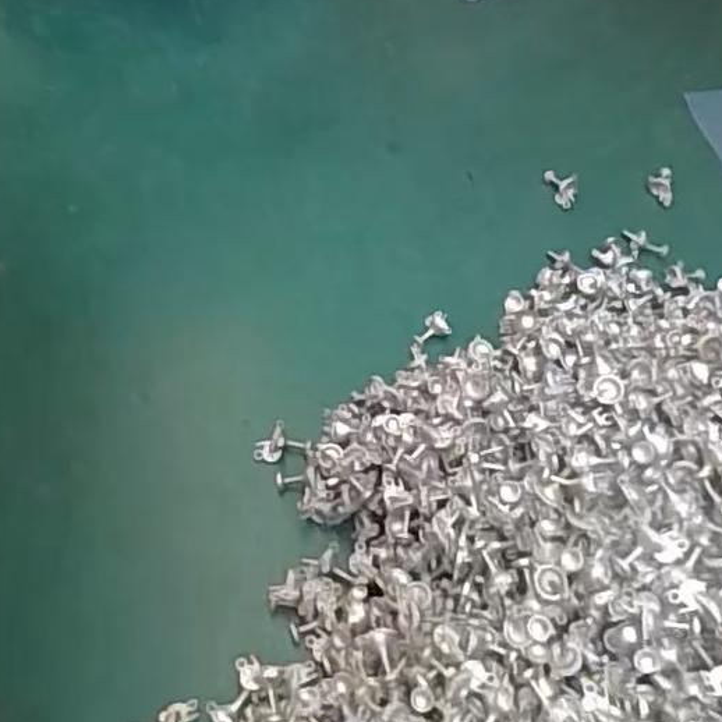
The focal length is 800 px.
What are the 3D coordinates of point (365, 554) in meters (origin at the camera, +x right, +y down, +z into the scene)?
(0.001, 0.061, 0.265)

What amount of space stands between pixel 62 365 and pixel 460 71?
9.94 inches

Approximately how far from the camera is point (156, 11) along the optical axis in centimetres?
41.8

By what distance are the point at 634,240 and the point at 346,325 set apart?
5.29 inches

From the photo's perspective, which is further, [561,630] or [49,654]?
[49,654]

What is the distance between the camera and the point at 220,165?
1.208ft

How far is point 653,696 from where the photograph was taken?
0.22m

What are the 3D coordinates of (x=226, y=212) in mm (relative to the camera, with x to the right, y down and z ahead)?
(-61, -67, 351)

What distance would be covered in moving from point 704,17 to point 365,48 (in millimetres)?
209

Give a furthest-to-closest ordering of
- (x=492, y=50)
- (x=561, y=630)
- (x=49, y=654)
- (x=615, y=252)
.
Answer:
(x=492, y=50) > (x=615, y=252) > (x=49, y=654) > (x=561, y=630)

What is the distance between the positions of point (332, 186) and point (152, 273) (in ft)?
0.31

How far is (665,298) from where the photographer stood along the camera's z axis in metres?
0.33

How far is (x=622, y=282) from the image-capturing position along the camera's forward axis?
33.3 centimetres

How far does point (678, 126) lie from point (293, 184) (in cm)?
19.7

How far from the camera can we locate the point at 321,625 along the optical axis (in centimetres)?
25.7

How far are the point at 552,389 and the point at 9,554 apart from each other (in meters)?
0.19

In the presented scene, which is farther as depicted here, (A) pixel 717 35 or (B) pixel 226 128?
(A) pixel 717 35

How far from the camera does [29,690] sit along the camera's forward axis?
0.25 m

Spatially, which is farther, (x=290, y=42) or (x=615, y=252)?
(x=290, y=42)

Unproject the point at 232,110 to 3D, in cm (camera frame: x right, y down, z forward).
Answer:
(-6.5, -12.5, 38.4)

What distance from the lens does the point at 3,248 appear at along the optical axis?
0.33 metres

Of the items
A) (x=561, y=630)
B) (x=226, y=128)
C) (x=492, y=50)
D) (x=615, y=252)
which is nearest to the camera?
(x=561, y=630)

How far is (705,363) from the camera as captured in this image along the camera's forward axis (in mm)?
266
